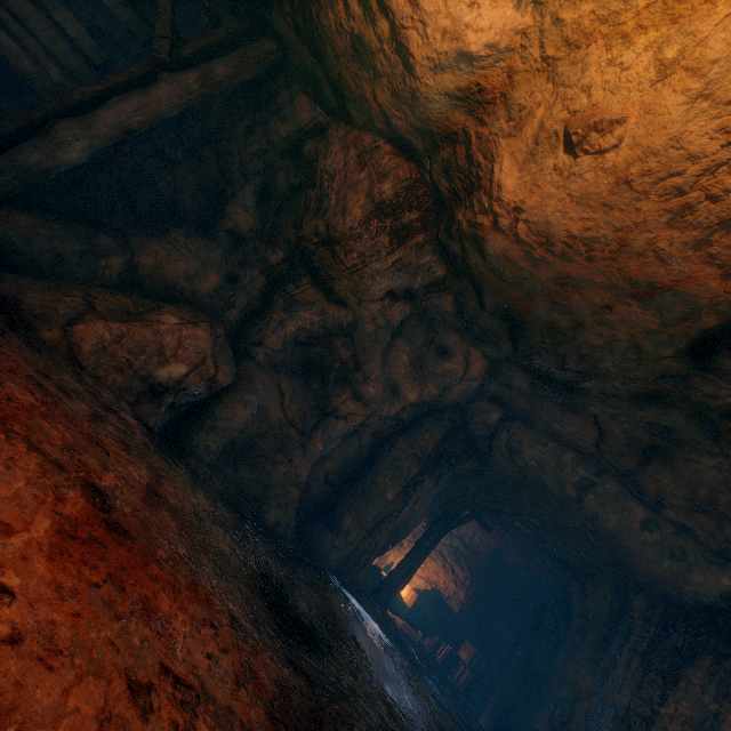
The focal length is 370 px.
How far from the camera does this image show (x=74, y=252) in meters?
4.43

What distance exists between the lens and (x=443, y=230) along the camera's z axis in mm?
5301

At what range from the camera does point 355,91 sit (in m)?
4.67

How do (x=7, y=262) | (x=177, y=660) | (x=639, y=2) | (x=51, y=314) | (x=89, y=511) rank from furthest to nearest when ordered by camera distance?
(x=7, y=262) > (x=51, y=314) > (x=639, y=2) > (x=89, y=511) > (x=177, y=660)

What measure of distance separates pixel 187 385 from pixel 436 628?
14887mm

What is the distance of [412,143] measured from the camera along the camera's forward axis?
489 cm

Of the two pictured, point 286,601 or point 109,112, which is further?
point 109,112

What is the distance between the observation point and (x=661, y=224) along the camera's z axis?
326 centimetres

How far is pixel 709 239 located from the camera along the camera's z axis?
312 centimetres

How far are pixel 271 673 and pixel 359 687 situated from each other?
1.51m

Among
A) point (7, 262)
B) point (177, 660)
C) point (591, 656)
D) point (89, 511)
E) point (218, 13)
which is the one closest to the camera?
point (177, 660)

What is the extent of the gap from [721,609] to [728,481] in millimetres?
2730

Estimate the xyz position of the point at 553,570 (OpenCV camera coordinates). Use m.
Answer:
(5.88, 6.41, 11.43)

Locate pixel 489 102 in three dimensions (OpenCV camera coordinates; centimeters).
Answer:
(133, -282, 391)

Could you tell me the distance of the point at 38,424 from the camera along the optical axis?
1.99 metres

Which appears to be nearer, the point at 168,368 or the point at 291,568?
the point at 168,368

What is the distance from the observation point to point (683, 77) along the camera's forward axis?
2758 mm

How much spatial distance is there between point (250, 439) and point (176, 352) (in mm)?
2521

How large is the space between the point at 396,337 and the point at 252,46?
497 cm

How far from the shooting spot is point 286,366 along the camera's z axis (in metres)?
6.80

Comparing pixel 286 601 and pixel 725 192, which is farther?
pixel 286 601

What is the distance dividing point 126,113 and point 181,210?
6.95ft

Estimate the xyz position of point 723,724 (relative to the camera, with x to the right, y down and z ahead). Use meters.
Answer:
(5.25, 5.27, 5.36)
